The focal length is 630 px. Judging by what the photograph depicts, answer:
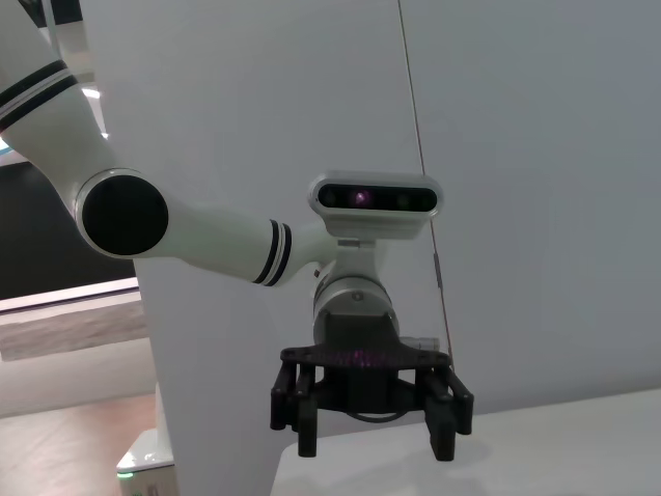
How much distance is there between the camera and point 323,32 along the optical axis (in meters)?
0.773

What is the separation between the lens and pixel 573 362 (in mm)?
823

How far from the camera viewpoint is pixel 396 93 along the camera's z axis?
78.2 centimetres

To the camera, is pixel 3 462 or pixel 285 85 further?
pixel 3 462

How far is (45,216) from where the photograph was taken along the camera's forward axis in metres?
4.943

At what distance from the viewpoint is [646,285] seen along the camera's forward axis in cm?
80.8

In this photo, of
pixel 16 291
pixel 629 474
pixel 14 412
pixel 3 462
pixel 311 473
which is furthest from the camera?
pixel 16 291

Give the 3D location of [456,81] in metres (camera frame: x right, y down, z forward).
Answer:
(0.155, -0.206, 0.777)

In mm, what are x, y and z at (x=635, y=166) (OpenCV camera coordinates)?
(381, -102, 788)

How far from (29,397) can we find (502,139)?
4.369 metres

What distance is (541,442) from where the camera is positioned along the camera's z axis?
70.6cm

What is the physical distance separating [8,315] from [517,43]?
5.514 metres

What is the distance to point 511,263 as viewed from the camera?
806mm

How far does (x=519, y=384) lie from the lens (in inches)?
32.58

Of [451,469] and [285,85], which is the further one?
[285,85]

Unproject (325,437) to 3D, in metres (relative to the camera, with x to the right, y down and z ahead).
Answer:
(-0.007, 0.241, 0.800)

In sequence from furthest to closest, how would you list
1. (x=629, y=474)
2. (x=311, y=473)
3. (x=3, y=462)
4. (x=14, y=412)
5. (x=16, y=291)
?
(x=16, y=291), (x=14, y=412), (x=3, y=462), (x=311, y=473), (x=629, y=474)

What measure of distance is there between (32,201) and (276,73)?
15.406 ft

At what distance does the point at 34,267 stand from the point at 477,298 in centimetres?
494.8

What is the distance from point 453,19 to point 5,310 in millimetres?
5486

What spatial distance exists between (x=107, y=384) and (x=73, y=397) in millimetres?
230

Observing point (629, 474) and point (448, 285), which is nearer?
point (629, 474)

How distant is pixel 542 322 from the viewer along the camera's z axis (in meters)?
0.816
